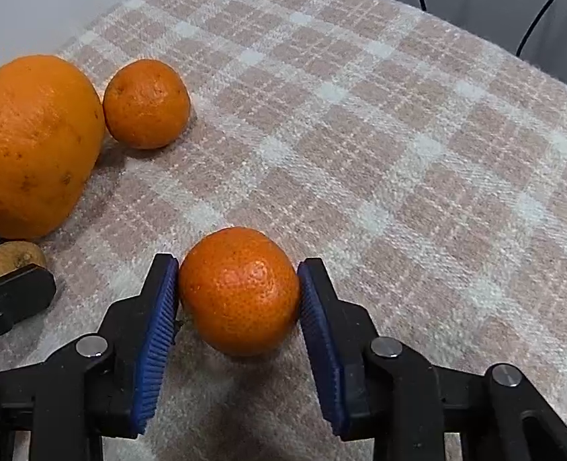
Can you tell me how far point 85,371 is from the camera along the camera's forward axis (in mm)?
71

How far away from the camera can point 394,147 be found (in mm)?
158

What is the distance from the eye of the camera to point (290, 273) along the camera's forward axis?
115 mm

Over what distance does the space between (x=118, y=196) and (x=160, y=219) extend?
0.079 ft

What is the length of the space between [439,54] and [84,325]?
195 mm

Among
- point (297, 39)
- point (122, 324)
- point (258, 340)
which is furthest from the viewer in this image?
point (297, 39)

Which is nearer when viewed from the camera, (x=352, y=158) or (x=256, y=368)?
(x=256, y=368)

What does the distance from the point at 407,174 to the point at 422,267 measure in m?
0.037

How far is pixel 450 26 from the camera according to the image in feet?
0.606

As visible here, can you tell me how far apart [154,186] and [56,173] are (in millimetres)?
44

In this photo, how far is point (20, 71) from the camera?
118mm

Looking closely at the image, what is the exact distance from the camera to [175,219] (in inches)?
6.16

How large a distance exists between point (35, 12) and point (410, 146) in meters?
0.229

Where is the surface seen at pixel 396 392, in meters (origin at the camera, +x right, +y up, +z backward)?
(0.022, -0.031, -0.072)

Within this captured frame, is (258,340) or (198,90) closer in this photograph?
(258,340)

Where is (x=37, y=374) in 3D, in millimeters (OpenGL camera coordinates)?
(-50, -33, -74)

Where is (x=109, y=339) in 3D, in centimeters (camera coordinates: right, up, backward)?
(-3.6, -2.4, -8.0)

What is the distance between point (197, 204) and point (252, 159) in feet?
0.093

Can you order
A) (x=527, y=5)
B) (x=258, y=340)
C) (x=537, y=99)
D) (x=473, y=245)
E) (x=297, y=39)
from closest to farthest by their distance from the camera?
(x=258, y=340) → (x=473, y=245) → (x=537, y=99) → (x=297, y=39) → (x=527, y=5)

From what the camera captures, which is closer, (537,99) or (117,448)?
(117,448)

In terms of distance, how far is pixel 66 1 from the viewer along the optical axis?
0.677 feet

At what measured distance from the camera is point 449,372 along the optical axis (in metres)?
0.082

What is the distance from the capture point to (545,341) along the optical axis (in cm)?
11.9
